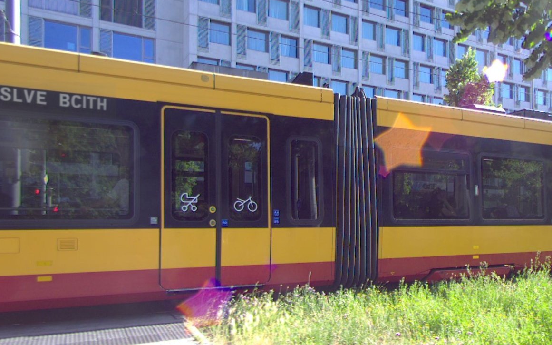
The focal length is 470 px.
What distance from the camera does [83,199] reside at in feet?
19.4

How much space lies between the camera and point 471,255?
8.25 m

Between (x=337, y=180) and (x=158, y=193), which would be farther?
(x=337, y=180)

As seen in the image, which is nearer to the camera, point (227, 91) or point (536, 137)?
point (227, 91)

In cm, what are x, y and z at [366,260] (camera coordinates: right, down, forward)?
(147, 136, 740)

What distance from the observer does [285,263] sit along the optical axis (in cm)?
689

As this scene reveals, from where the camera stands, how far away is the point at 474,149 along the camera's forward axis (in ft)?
27.8

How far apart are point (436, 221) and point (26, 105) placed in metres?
6.38

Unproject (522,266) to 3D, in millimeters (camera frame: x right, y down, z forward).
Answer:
(4835, 1752, 8624)

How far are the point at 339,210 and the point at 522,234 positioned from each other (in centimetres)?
425

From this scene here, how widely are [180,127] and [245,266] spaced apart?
2.02 m

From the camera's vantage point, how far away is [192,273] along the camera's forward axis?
21.0 feet

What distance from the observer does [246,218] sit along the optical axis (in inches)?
263

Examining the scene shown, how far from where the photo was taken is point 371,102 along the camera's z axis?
7.70 meters

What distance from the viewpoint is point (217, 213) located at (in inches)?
257

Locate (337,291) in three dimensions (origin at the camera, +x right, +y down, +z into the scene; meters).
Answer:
(1.03, 1.90, 7.60)

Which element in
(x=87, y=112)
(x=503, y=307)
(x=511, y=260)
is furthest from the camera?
(x=511, y=260)

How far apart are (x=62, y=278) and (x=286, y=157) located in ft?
11.1

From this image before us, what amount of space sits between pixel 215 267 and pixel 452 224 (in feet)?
14.1

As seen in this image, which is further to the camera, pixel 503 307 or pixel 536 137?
pixel 536 137

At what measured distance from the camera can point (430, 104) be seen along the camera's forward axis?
321 inches

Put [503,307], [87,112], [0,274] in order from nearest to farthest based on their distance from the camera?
1. [0,274]
2. [87,112]
3. [503,307]

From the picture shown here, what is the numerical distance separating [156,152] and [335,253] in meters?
2.96
